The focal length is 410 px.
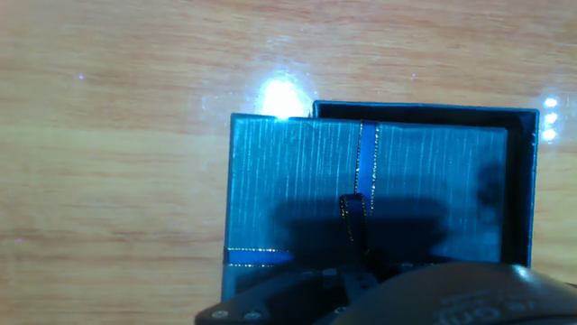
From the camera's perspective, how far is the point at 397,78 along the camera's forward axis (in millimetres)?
340

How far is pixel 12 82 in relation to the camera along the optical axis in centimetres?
32.9

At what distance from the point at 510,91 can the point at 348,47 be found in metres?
0.141

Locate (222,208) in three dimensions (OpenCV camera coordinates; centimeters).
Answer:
(-5.9, 3.6, 33.5)

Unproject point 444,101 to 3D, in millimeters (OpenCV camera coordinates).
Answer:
(126, -52, 342)

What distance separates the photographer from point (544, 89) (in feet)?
1.130

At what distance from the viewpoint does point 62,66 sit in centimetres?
33.0

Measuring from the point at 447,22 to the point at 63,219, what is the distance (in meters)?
0.354

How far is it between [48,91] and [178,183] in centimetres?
12.7

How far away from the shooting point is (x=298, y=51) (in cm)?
33.7

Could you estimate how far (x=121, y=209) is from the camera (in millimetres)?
332

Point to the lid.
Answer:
(361, 195)

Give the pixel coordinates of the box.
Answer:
[521, 181]

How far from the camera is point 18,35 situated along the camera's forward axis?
1.080ft

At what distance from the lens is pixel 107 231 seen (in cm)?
33.2

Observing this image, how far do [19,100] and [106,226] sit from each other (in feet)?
0.403
